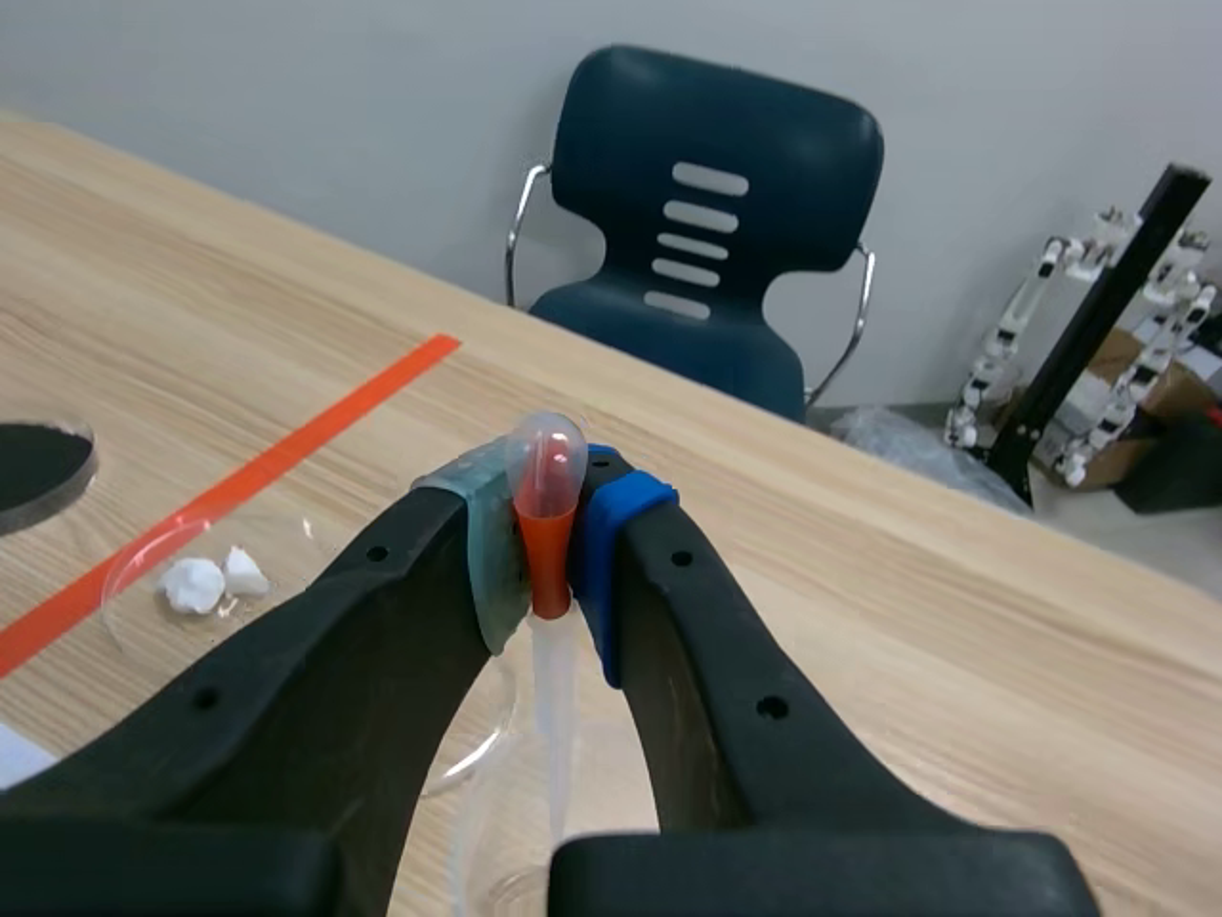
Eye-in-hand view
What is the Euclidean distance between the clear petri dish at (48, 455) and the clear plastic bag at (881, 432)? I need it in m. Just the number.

1.634

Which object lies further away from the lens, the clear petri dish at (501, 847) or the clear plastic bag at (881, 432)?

clear plastic bag

